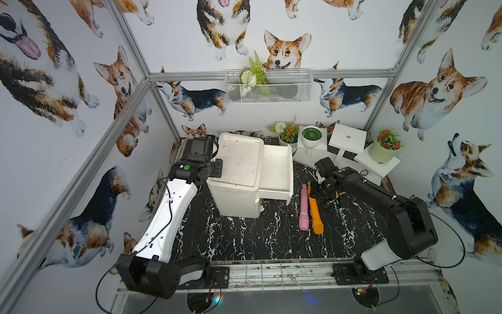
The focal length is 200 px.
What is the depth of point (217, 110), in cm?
111.4
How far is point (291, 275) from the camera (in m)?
0.77
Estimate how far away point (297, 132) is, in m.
1.02
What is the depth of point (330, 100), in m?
1.09
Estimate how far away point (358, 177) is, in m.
0.61
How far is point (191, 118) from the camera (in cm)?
115.8
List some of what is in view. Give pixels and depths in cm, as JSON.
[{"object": "green pot red flowers", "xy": [382, 150], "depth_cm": 84.4}, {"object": "white cup green inside", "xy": [311, 136], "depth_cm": 92.6}]
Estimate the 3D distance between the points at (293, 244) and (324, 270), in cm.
15.0
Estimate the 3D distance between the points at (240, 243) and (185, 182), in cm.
48.2
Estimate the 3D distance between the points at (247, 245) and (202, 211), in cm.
26.9
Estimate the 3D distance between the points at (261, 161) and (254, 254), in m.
0.39
